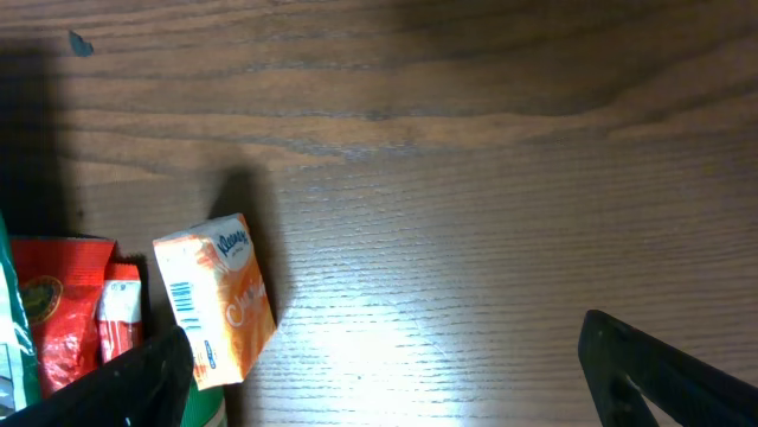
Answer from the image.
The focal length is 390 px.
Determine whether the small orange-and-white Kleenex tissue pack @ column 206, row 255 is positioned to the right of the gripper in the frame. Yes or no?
No
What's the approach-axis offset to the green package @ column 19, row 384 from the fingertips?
7.2 cm
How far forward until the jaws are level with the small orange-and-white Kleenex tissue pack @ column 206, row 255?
7.4 cm
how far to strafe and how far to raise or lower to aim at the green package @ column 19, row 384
Left by 18.8 cm, down by 9.5 cm
